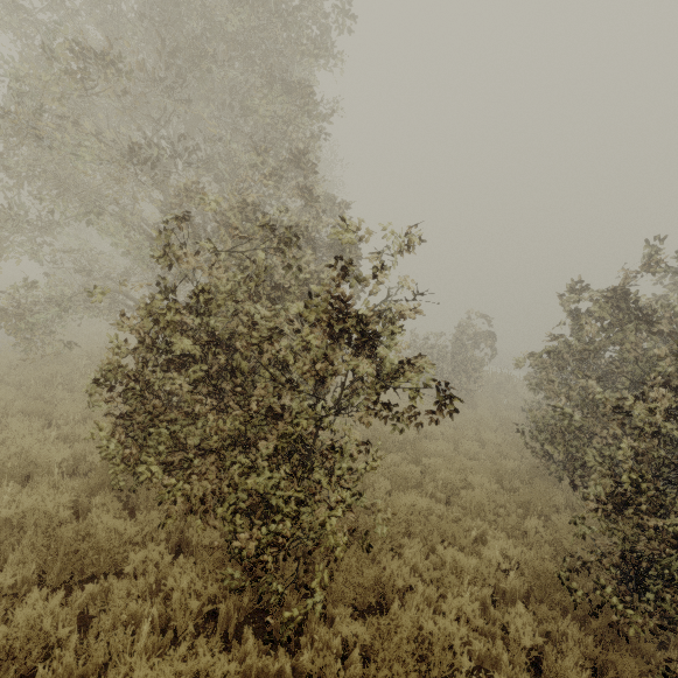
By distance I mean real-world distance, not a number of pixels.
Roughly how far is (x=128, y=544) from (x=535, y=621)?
5.35 meters

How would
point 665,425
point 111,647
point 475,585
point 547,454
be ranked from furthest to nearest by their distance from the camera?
point 547,454 → point 475,585 → point 665,425 → point 111,647

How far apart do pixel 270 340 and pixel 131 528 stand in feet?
11.0

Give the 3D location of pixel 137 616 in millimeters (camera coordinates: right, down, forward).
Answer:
(-2108, 2903, 3944)

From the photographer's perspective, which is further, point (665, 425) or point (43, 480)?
point (43, 480)

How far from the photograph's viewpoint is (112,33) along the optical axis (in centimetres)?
952

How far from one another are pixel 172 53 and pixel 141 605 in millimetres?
9737

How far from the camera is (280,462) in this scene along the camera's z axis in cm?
420

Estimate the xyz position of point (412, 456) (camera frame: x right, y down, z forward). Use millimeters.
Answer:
(1877, 3011, 9562)

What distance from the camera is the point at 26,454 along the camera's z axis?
231 inches

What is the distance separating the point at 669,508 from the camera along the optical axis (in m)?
4.33

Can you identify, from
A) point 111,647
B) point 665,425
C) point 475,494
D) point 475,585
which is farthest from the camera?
point 475,494

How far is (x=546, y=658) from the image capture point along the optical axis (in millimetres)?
4236

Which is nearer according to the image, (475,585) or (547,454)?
(475,585)

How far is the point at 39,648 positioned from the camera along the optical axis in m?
3.32

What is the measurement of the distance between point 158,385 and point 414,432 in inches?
308

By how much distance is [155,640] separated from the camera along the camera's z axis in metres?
3.62

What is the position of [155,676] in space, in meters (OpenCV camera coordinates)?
(-1.39, 2.57, 2.88)

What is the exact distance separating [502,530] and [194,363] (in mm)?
6423

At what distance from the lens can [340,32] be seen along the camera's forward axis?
875 cm

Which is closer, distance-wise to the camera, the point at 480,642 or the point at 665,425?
the point at 665,425

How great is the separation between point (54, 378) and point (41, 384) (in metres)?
0.53

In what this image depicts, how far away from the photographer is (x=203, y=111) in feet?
32.4
